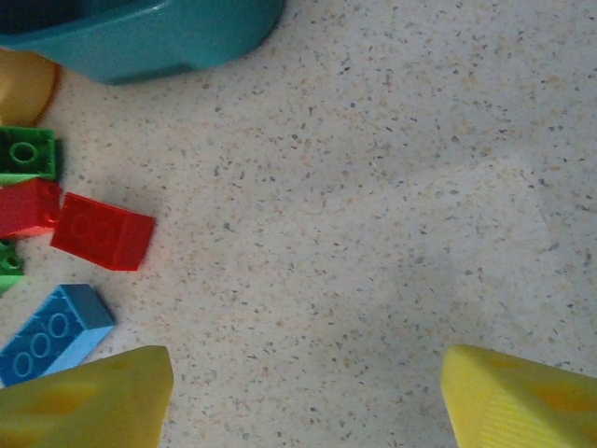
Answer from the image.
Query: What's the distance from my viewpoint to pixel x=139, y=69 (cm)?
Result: 19.8 centimetres
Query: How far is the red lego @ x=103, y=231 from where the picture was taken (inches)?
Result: 7.6 inches
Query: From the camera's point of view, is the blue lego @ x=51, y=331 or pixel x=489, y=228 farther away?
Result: The blue lego @ x=51, y=331
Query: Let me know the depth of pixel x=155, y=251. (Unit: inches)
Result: 8.2 inches
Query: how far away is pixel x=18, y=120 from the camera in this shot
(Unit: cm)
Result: 23.5 centimetres
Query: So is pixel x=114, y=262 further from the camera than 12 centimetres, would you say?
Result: Yes
